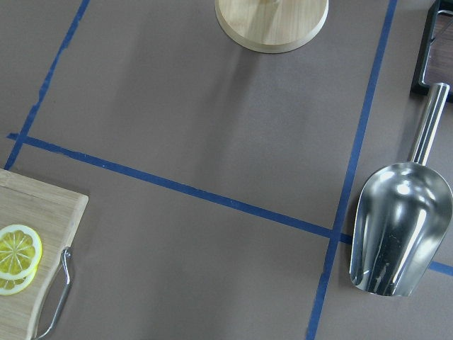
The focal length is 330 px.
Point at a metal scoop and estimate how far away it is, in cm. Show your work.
Pixel: (405, 209)
Edges: (388, 295), (422, 115)
Size in the image = √((422 − 388)² + (295 − 115)²) = 183 px
True size ≈ 20.0 cm
Depth = focal length × true size ÷ size in the image = 330 × 20.0 ÷ 183 = 36.1 cm
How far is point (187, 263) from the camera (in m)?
0.371
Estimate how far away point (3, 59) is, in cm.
42.9
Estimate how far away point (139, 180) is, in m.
0.392
